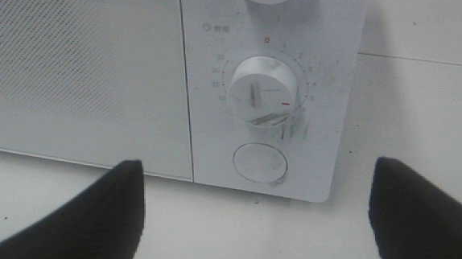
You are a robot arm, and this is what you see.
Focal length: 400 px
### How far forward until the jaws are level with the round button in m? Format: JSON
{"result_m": 0.123}

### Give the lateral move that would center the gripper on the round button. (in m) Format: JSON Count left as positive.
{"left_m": -0.004}

